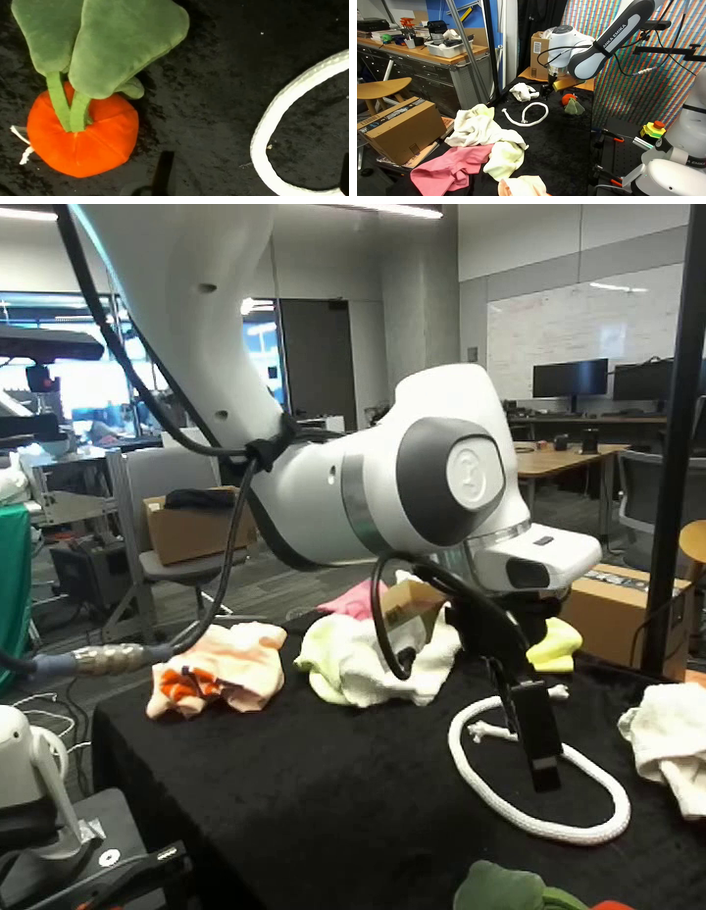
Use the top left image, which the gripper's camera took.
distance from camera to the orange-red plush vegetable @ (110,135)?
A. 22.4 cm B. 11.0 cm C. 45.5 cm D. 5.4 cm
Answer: A
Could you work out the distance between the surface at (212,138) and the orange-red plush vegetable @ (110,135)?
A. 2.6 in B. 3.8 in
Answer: B
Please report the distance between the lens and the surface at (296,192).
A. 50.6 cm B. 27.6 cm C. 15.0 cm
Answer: B
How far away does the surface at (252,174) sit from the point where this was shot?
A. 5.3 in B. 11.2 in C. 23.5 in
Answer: B
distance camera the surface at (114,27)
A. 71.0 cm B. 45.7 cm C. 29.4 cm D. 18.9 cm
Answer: D
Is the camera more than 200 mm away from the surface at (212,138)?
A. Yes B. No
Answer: A
